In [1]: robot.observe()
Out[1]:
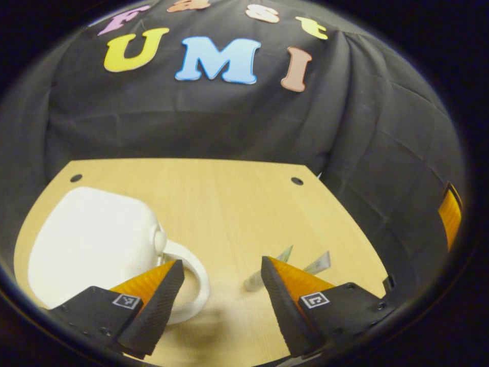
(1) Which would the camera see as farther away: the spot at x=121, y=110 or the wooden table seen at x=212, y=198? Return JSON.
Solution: {"value": "spot at x=121, y=110"}
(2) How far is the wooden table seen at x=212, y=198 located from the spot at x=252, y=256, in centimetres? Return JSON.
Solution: {"value_cm": 23}
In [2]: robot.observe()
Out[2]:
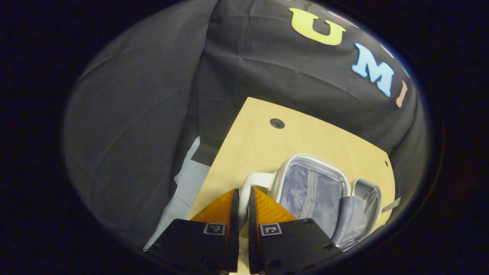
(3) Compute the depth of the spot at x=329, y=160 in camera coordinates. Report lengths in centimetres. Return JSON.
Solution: {"value_cm": 38}
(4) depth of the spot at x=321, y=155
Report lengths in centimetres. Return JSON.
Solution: {"value_cm": 39}
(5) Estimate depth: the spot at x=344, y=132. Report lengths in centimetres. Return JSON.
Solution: {"value_cm": 53}
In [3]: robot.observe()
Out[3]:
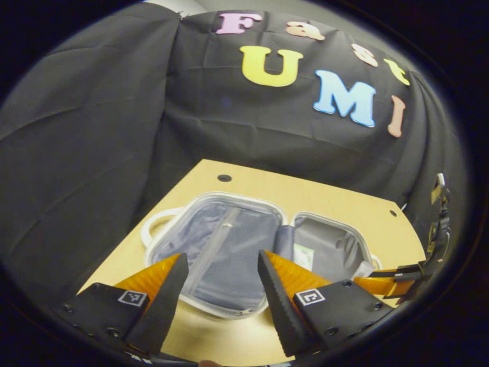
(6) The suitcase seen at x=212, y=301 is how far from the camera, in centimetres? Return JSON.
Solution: {"value_cm": 22}
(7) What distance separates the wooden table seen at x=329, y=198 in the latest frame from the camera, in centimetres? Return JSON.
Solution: {"value_cm": 68}
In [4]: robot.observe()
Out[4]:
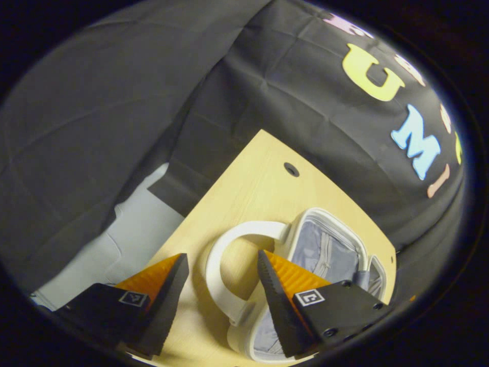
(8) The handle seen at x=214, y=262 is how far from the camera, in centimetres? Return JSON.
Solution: {"value_cm": 18}
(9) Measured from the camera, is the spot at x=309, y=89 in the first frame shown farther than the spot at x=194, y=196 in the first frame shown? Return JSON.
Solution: {"value": true}
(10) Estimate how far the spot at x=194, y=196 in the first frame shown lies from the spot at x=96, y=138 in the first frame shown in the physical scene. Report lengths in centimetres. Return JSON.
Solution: {"value_cm": 79}
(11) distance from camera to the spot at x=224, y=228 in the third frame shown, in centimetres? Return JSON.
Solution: {"value_cm": 39}
